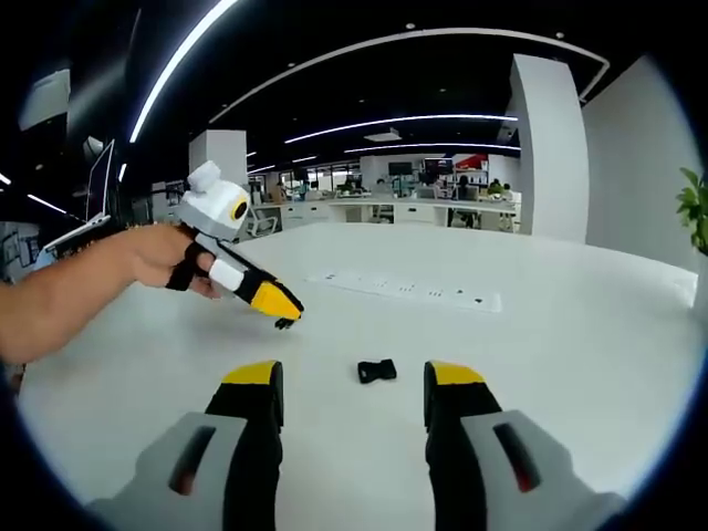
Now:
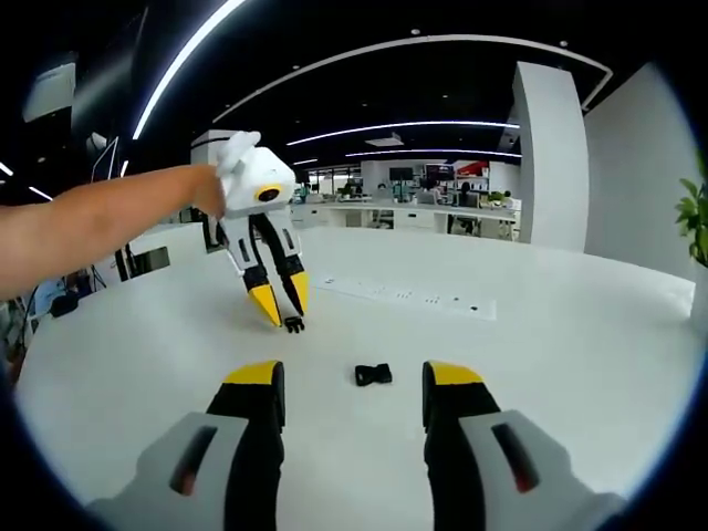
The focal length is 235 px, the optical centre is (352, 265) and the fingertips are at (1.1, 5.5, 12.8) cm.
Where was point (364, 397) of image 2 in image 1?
[367, 394]
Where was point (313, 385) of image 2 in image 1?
[314, 382]
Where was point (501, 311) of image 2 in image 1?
[505, 303]
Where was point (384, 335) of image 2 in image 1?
[387, 330]
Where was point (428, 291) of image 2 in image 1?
[431, 284]
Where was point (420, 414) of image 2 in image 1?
[422, 413]
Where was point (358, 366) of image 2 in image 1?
[361, 363]
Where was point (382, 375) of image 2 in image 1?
[386, 371]
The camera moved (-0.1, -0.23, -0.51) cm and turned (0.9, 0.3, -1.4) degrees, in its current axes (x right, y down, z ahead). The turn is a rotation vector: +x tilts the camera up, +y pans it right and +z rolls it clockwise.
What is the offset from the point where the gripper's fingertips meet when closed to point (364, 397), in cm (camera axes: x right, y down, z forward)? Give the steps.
Match in image 1: (367, 394)
Lens distortion: too large to triangulate
Depth by eye ≈ 15.6 cm
Right of the camera ≈ 0.9 cm
Down from the camera ≈ 10.0 cm
From the fingertips = (right, down, depth) - fingertips = (0.9, 10.0, 15.6) - (1.1, 5.5, 12.8) = (-0.2, 4.5, 2.8) cm
Between the fingers? no
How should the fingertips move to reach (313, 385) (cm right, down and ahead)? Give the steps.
Match in image 1: (314, 382)
Lens distortion: small
Corrected for the turn = (314, 382) rotated by (-0.9, -0.3, 1.4) degrees = (310, 386)
Shift in x = 310 - 313 = -3 px, too small to triangulate
Depth by eye ≈ 16.8 cm
Right of the camera ≈ -3.1 cm
Down from the camera ≈ 9.6 cm
From the fingertips = (right, down, depth) - fingertips = (-3.1, 9.6, 16.8) - (1.1, 5.5, 12.8) = (-4.2, 4.1, 4.0) cm
Between the fingers? no
